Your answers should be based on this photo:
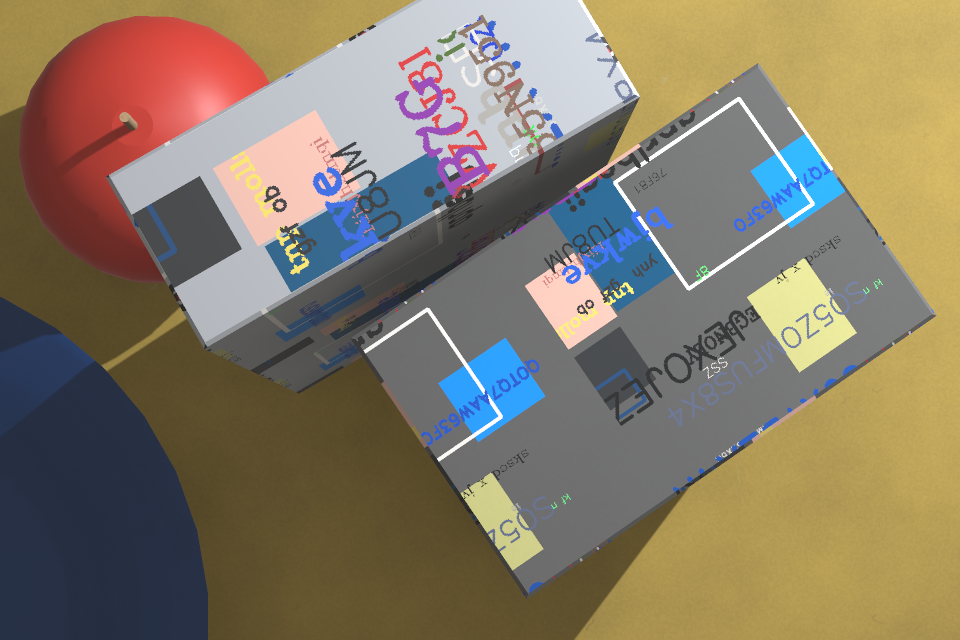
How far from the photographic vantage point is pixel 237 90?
434 millimetres

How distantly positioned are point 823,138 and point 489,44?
0.684 feet

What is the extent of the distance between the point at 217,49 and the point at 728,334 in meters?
0.177

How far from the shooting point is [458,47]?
307 mm

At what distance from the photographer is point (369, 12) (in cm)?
49.3

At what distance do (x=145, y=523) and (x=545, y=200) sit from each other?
0.159 meters

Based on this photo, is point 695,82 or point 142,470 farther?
point 695,82

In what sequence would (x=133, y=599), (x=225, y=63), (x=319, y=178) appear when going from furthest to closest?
(x=133, y=599) > (x=225, y=63) > (x=319, y=178)

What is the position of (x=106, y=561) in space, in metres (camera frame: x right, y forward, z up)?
(-0.103, 0.469, -0.067)

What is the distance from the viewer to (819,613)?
479 mm

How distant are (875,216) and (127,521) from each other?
0.752 feet

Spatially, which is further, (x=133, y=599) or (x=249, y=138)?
(x=133, y=599)

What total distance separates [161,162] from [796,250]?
12.1 centimetres

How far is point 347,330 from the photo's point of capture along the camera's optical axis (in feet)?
1.313

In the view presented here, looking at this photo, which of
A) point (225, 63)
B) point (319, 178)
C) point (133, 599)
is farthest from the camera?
point (133, 599)

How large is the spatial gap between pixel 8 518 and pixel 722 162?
0.247 meters

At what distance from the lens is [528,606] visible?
1.570 ft

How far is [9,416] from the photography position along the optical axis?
47.2 centimetres

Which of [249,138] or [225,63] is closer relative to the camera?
[249,138]

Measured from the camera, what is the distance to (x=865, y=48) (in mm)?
494

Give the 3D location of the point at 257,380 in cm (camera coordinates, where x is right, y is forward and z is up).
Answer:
(-6.4, 48.3, -1.7)

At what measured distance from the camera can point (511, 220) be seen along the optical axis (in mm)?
375

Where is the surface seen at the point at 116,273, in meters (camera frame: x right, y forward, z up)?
(-0.096, 0.447, 0.012)
